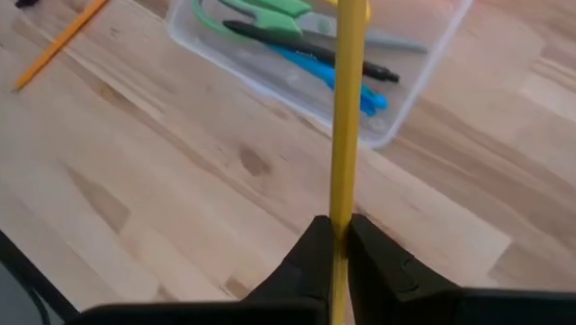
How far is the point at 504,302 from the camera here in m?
0.033

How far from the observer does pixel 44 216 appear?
15.57 inches

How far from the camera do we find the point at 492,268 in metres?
0.231

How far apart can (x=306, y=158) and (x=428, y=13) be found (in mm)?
145

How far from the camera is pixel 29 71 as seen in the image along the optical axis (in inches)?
15.97

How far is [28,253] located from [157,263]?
18.7 cm

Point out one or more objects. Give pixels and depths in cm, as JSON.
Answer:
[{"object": "green-handled scissors", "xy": [262, 6], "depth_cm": 27.6}]

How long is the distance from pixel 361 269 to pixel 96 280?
378 millimetres

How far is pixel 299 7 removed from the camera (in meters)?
0.266

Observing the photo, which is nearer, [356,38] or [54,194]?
[356,38]

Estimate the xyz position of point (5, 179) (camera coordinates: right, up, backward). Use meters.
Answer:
(-0.341, -0.021, -0.420)

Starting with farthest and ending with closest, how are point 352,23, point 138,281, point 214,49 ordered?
1. point 138,281
2. point 214,49
3. point 352,23

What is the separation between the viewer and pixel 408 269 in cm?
6.6

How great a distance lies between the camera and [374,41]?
0.841ft

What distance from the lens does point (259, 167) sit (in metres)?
0.299

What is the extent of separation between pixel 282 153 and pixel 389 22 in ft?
0.440

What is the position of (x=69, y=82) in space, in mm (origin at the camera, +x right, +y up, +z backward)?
(-242, 88, -384)

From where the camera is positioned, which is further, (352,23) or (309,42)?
(309,42)
